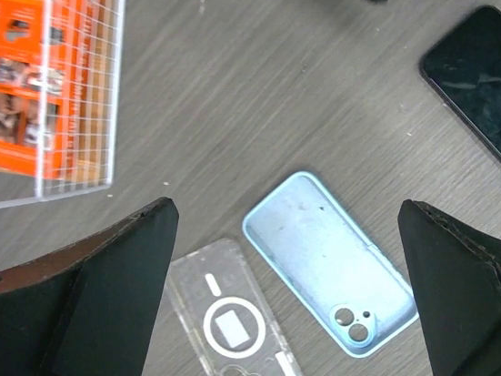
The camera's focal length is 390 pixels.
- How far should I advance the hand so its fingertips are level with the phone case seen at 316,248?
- 7.1 cm
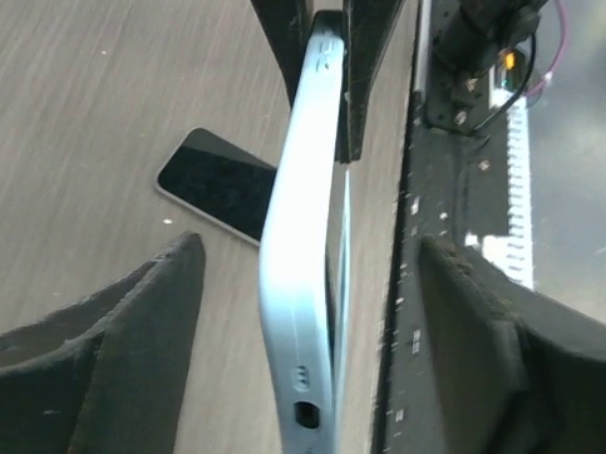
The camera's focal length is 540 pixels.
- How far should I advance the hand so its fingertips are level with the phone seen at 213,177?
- 21.5 cm
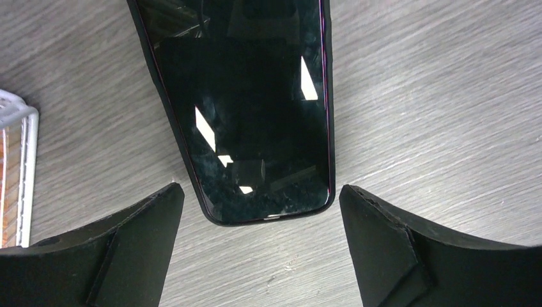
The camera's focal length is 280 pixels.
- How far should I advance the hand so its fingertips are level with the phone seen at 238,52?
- 2.2 cm
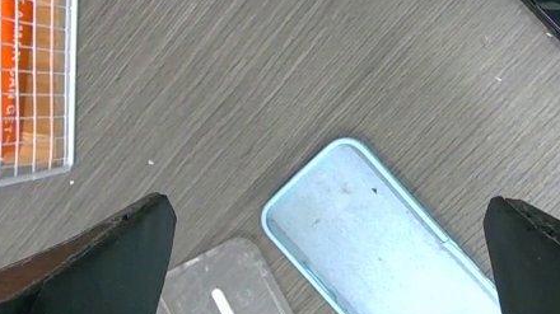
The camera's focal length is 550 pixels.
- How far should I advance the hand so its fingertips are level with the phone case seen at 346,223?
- 8.5 cm
